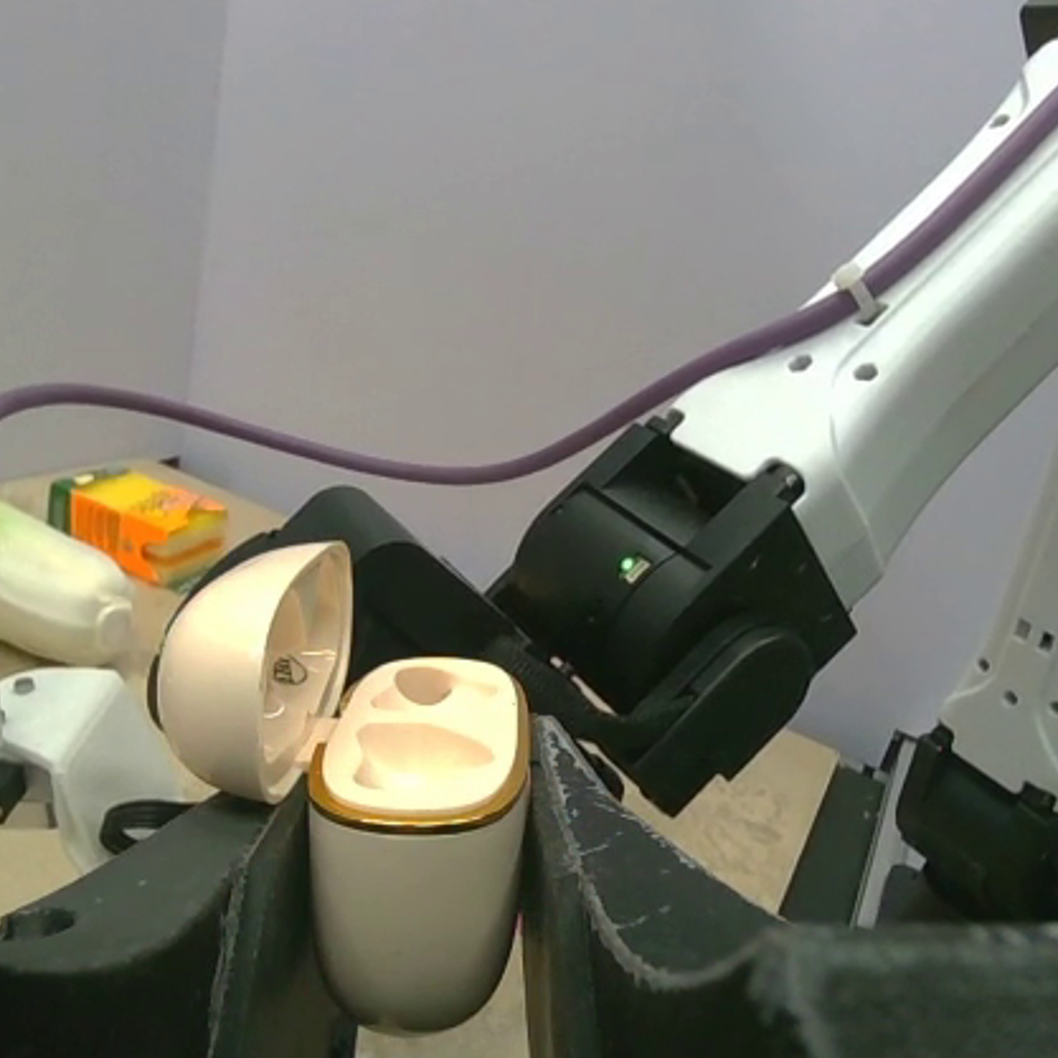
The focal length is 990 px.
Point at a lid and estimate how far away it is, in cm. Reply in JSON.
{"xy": [254, 648], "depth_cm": 9.7}
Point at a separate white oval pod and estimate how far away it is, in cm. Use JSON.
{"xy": [412, 762], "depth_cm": 10.6}
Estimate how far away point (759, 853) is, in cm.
58.7
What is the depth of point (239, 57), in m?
0.880
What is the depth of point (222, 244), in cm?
94.1
